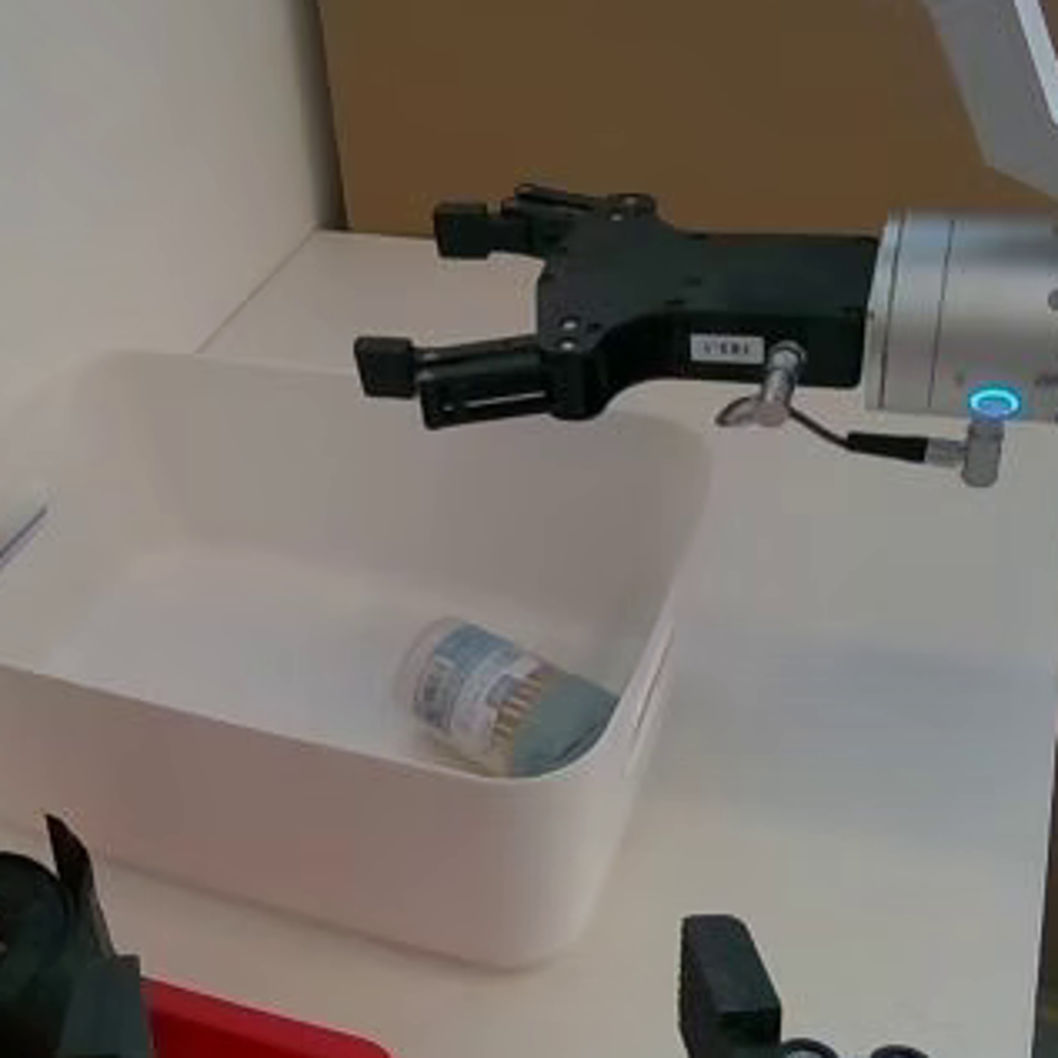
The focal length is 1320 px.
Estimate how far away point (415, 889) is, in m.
0.436
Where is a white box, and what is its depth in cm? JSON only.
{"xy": [148, 609], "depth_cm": 63.9}
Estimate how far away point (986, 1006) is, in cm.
43.2
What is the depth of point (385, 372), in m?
0.407
